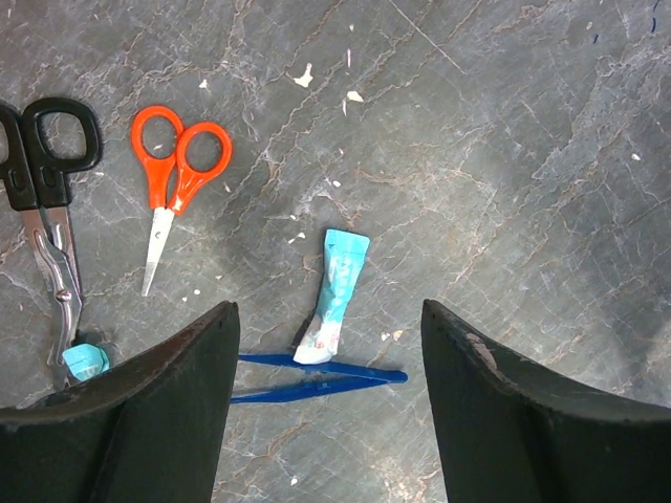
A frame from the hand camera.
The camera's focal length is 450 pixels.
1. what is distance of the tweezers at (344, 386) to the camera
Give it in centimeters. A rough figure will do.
25 centimeters
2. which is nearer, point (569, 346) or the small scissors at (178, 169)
the small scissors at (178, 169)
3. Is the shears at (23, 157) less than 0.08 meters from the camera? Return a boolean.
false
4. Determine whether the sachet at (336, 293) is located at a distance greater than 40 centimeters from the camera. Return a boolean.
false
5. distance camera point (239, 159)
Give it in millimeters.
217 millimeters
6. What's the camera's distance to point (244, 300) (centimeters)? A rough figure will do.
24 centimeters
